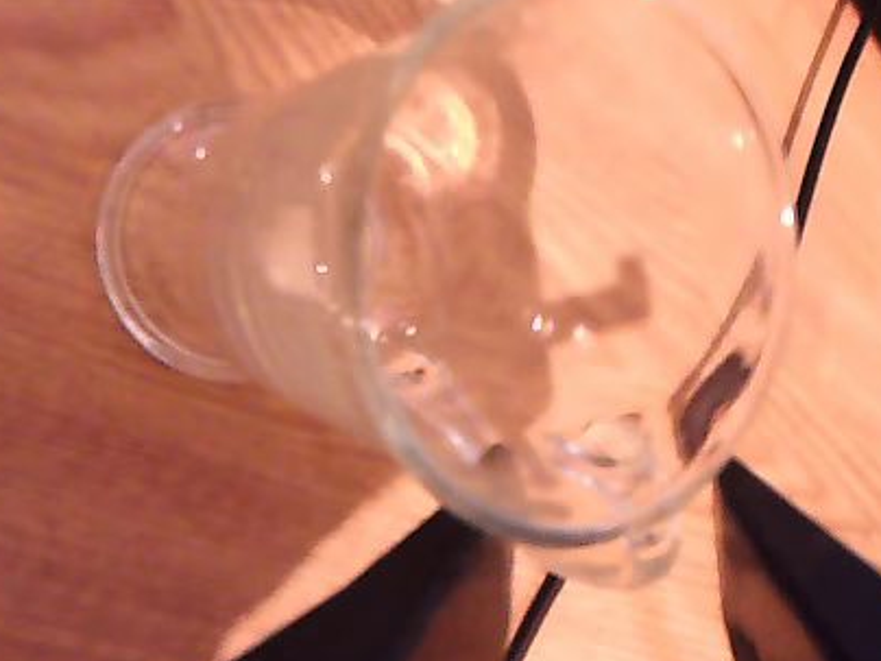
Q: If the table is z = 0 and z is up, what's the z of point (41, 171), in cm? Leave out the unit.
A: 0.0
